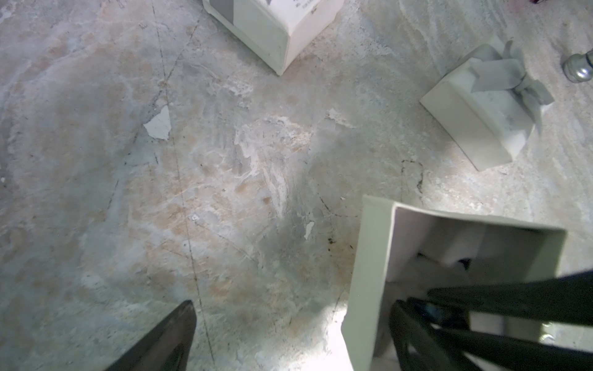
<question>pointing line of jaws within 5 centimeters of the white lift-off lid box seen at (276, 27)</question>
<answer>nope</answer>
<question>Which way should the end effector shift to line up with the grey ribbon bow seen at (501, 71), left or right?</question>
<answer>right</answer>
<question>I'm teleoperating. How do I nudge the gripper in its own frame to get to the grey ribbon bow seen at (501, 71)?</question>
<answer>right: 153 millimeters, up: 91 millimeters, forward: 110 millimeters</answer>
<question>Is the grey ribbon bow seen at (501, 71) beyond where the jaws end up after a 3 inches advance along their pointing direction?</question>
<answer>yep</answer>
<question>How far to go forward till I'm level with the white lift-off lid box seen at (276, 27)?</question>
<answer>86 millimeters</answer>
